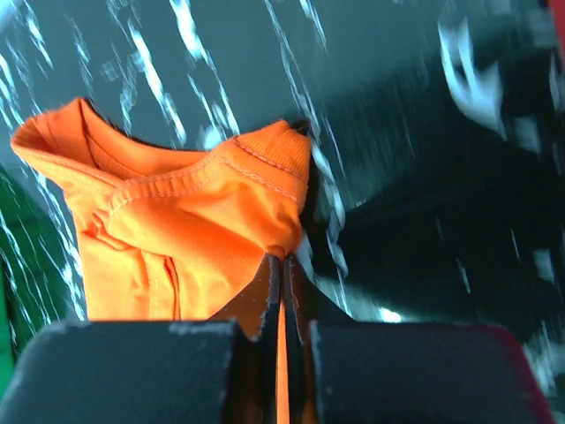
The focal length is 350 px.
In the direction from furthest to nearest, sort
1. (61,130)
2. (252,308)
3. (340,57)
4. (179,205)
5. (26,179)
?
(26,179) > (61,130) > (179,205) > (340,57) > (252,308)

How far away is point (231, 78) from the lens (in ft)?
0.472

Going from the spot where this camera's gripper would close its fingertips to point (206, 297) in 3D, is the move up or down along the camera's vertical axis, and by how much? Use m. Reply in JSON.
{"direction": "down", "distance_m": 0.021}

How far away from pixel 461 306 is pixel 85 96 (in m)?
0.228

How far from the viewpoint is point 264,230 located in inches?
5.59

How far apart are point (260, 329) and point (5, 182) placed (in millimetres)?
362

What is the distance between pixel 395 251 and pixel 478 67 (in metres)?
0.063

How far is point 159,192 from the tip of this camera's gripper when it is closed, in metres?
0.069

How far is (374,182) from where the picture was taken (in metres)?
0.122

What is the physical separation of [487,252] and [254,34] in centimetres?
11.4

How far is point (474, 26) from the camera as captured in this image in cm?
9.4

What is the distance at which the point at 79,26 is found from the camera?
192 millimetres

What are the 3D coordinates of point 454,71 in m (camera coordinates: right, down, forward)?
(0.049, -0.042, 0.099)

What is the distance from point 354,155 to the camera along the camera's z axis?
0.406ft

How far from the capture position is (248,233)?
14.7 cm

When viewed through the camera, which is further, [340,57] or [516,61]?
[340,57]

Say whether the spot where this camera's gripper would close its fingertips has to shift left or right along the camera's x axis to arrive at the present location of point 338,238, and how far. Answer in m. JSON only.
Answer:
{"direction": "right", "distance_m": 0.023}

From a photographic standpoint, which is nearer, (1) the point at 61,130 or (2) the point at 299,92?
(2) the point at 299,92

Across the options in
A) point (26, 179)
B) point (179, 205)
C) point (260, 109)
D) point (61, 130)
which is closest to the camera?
point (260, 109)

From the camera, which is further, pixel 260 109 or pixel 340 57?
pixel 260 109

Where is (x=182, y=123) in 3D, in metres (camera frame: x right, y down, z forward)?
(-0.050, -0.045, 0.168)

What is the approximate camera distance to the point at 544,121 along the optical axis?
0.299 feet

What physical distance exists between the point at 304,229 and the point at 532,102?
0.087 metres

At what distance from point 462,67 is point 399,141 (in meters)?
0.027

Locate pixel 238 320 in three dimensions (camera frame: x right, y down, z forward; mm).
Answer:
(-11, 24, 79)

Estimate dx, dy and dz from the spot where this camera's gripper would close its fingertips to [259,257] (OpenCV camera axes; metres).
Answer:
(-0.010, -0.001, 0.000)

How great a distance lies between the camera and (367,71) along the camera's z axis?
0.113 m
